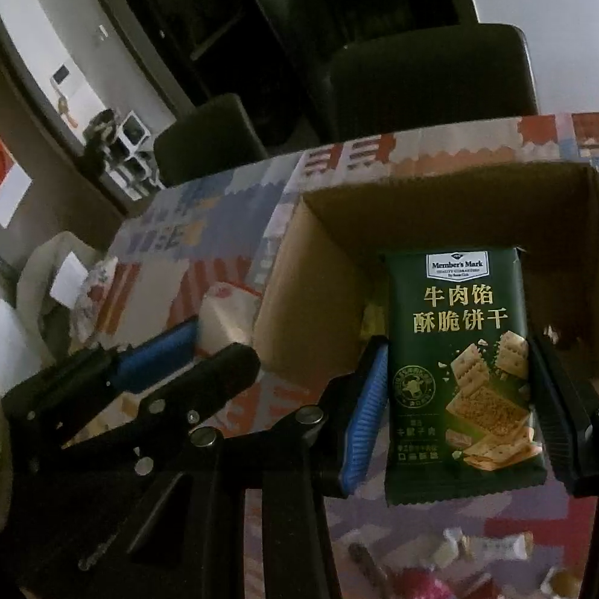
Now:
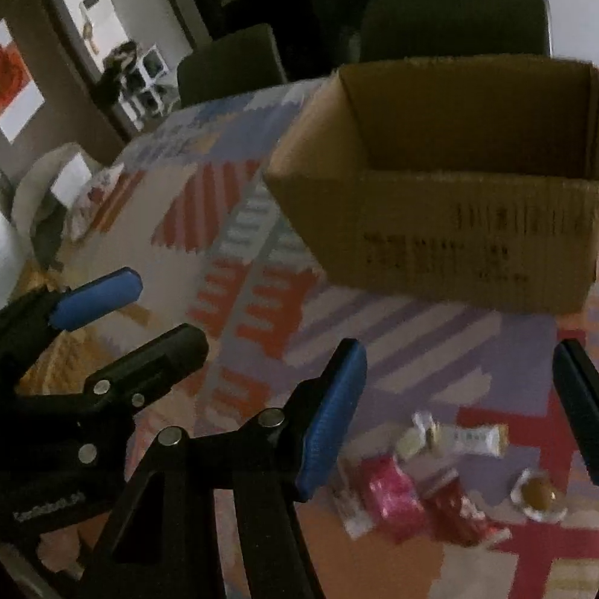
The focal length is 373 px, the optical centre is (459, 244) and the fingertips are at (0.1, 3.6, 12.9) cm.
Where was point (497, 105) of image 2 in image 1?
[485, 213]
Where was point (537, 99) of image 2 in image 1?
[529, 203]
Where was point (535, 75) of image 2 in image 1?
[526, 181]
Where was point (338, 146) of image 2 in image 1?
[321, 273]
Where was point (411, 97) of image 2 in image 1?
[388, 213]
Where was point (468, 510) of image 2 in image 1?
out of view
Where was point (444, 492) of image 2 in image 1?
[480, 592]
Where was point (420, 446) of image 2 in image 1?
[454, 556]
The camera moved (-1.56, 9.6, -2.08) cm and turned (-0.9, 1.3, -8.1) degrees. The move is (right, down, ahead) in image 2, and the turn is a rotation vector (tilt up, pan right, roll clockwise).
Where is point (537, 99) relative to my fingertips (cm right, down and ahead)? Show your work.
Same point in image 1: (529, 203)
Lens distortion: too large to triangulate
Depth by eye ≈ 29.4 cm
Right of the camera ≈ 6.6 cm
Down from the camera ≈ -12.3 cm
From the fingertips = (right, down, depth) − fingertips = (6.6, -12.3, 29.4) − (0.1, 3.6, 12.9) = (6.5, -15.9, 16.5) cm
Would the fingertips close on that exact spot? no
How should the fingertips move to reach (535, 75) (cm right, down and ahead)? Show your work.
Same point in image 1: (526, 181)
Lens distortion: too large to triangulate
Depth by eye ≈ 27.6 cm
Right of the camera ≈ 6.2 cm
Down from the camera ≈ -13.7 cm
From the fingertips = (right, down, depth) − fingertips = (6.2, -13.7, 27.6) − (0.1, 3.6, 12.9) = (6.1, -17.3, 14.7) cm
Would the fingertips close on that exact spot? no
